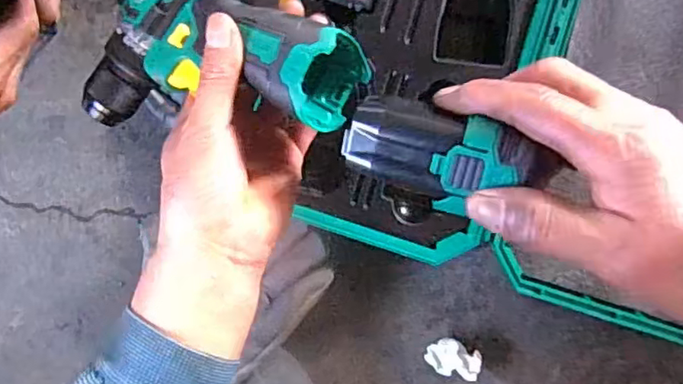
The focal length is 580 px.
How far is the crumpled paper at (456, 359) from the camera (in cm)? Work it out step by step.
Opposite edges: (426, 347), (480, 372)
Physical span ≈ 5.4 cm
Span in the image = √((480 - 426)² + (372 - 347)²) = 60 px
Distance from the camera = focal length · physical span / span in the image = 580 · 5.4 / 60 = 52.2 cm
